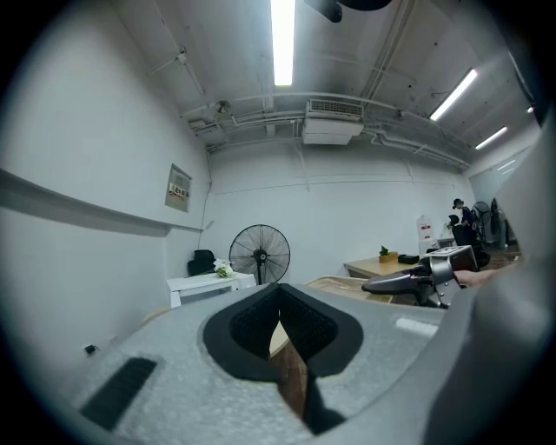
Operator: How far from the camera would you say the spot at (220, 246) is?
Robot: 6.7 feet
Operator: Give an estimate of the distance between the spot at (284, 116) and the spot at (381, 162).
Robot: 7.2 feet
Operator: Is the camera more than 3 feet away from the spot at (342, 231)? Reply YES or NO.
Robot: YES
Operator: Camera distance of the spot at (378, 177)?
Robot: 7.2 feet
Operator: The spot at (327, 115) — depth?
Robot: 5.3 feet
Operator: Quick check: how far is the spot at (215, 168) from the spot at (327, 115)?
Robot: 7.1 feet
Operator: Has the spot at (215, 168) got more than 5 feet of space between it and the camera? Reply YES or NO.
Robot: YES
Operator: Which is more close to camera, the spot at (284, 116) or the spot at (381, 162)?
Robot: the spot at (284, 116)
